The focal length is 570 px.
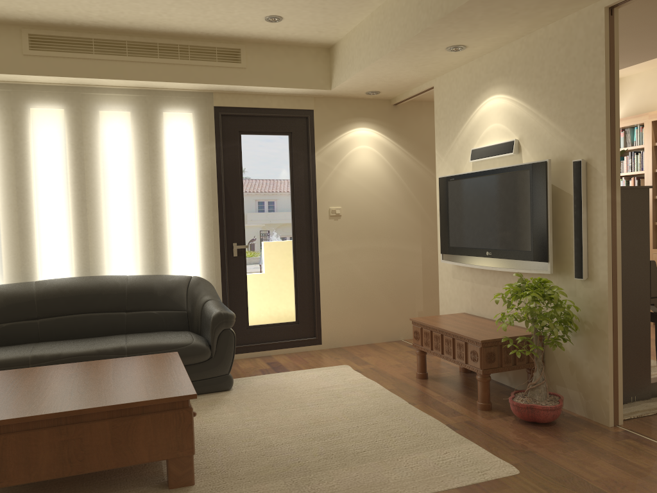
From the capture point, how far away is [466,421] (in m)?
3.70

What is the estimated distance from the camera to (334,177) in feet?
19.4

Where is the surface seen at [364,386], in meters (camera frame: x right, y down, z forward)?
(0.28, 1.12, 4.55)

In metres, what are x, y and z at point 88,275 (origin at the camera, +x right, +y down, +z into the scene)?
(-2.15, 0.26, 5.10)

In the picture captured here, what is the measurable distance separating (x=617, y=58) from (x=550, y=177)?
81 centimetres

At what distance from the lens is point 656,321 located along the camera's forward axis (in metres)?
4.08

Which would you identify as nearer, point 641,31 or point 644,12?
point 644,12

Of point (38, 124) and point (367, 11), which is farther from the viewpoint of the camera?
point (38, 124)

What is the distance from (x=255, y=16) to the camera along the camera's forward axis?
460 centimetres

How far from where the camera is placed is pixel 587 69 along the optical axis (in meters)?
3.54

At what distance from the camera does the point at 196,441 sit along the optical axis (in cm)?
351

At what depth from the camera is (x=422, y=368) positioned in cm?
470

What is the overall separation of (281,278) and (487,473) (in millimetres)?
3253

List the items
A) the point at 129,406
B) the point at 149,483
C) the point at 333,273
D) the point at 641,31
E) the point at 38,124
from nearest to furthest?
1. the point at 129,406
2. the point at 149,483
3. the point at 641,31
4. the point at 38,124
5. the point at 333,273

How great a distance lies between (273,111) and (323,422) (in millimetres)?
3187

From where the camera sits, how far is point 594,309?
11.8 feet

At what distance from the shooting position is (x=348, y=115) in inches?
234

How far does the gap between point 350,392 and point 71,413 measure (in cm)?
222

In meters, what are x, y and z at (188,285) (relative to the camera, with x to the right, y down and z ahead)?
(-1.25, 0.35, 5.11)

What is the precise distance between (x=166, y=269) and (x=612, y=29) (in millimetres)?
4046

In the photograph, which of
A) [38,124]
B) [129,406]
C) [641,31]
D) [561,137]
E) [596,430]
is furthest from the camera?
[38,124]

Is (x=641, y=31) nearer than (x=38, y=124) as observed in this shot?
Yes

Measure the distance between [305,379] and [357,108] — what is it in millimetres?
2853
